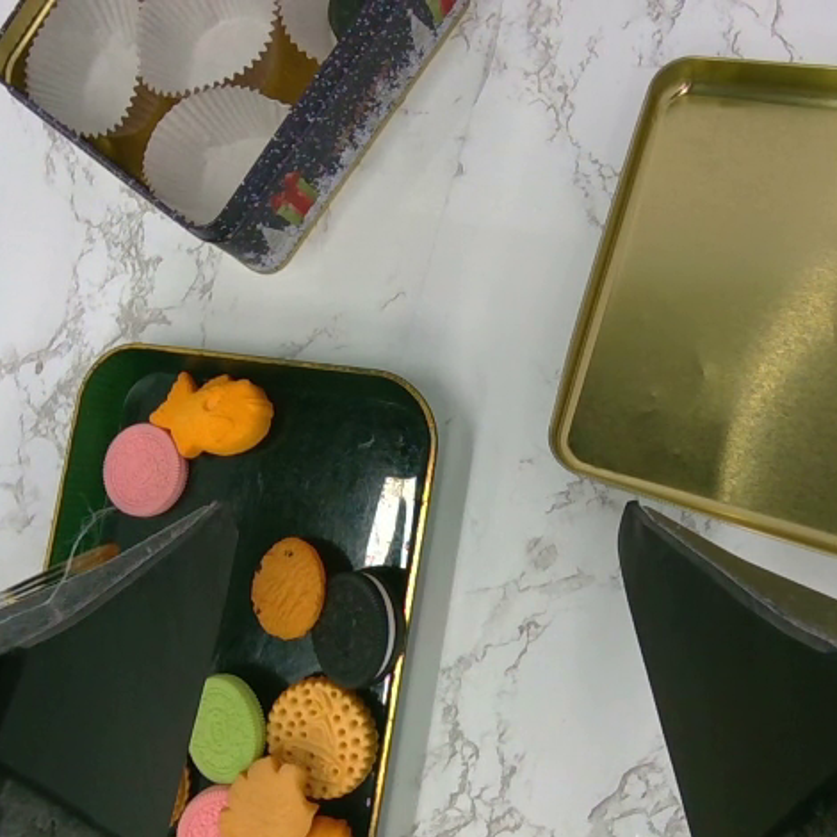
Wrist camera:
(1) To back off from the pink cookie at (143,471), should the gripper slide right or left?
Solution: Right
(2) In the picture, would the pink cookie be moved right or left to get to the tray at (784,369)?
Solution: Right
